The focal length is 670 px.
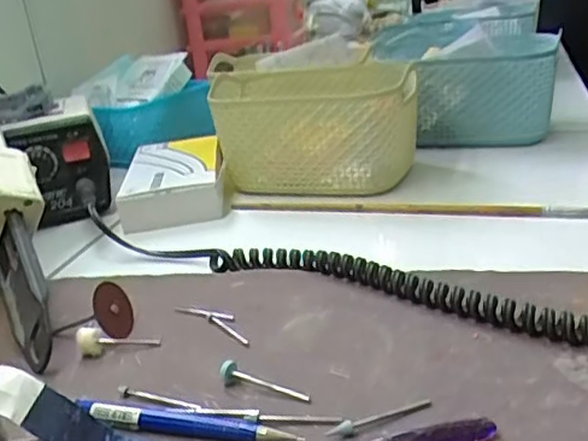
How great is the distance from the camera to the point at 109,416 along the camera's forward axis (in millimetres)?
296

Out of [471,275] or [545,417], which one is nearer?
[545,417]

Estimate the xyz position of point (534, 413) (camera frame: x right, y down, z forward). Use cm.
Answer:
(9.8, 7.9, 27.1)

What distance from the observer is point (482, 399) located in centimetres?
28.6

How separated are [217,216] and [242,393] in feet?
0.76

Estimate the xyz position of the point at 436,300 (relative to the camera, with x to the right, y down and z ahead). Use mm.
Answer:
(76, 43, 354)

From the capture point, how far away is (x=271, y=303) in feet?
1.25

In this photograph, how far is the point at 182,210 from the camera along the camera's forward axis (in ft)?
1.70

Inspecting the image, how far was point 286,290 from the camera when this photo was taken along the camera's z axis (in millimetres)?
393

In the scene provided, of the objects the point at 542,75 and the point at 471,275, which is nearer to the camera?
the point at 471,275

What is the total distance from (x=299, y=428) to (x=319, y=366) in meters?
0.05

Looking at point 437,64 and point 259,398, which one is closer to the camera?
point 259,398

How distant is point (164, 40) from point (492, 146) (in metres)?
0.55

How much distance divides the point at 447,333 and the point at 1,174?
27.8cm

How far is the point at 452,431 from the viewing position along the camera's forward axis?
258 mm

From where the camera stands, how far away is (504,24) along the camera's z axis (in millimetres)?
839

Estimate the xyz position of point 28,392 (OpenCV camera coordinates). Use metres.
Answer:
(-0.101, 0.066, 0.258)

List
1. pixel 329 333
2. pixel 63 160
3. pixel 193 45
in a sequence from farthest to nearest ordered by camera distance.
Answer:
pixel 193 45, pixel 63 160, pixel 329 333

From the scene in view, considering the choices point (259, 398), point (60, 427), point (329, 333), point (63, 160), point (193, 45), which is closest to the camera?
point (60, 427)

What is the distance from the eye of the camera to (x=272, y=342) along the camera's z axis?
345mm

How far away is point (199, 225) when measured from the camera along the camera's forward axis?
0.52m

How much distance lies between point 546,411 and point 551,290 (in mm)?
101
